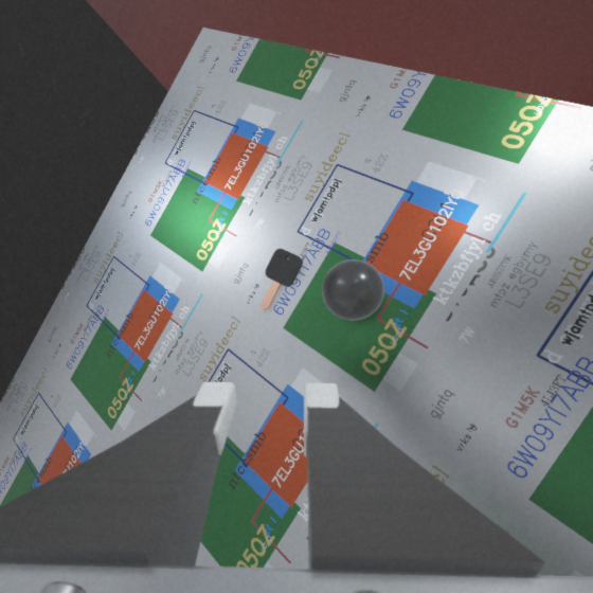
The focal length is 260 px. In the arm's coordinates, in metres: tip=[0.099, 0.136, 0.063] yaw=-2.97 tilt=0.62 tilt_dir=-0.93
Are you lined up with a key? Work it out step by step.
Key: pixel (281, 273)
Going straight down, the gripper lands at: (338, 359)
Offset right in the picture ~ -0.045 m
Offset up in the picture ~ 0.066 m
Picture right, in the arm's axes = (cos(yaw), sin(yaw)) = (cos(-2.97), sin(-2.97)) = (-0.985, -0.171)
Picture up, in the arm's axes = (-sin(yaw), cos(yaw)) = (0.171, -0.985)
Move = offset right * picture right + offset up * picture up = -0.045 * (-0.985, -0.171) + 0.066 * (0.171, -0.985) = (0.056, -0.057) m
Target = tip + move = (0.099, 0.136) + (0.056, -0.057) = (0.155, 0.079) m
Length of the move = sqrt(0.056**2 + (-0.057)**2) = 0.080 m
Lined up (within 0.02 m)? 0.080 >= 0.02, so no
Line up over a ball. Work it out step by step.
Ball: pixel (353, 289)
Going straight down, the gripper lands at: (338, 359)
Offset right in the picture ~ 0.016 m
Offset up in the picture ~ 0.044 m
Picture right, in the arm's axes = (cos(yaw), sin(yaw)) = (cos(-2.97), sin(-2.97)) = (-0.985, -0.171)
Picture up, in the arm's axes = (-sin(yaw), cos(yaw)) = (0.171, -0.985)
Move = offset right * picture right + offset up * picture up = 0.016 * (-0.985, -0.171) + 0.044 * (0.171, -0.985) = (-0.008, -0.046) m
Target = tip + move = (0.099, 0.136) + (-0.008, -0.046) = (0.091, 0.090) m
Length of the move = sqrt((-0.008)**2 + (-0.046)**2) = 0.047 m
Lined up before the move (within 0.02 m)? 0.047 >= 0.02, so no
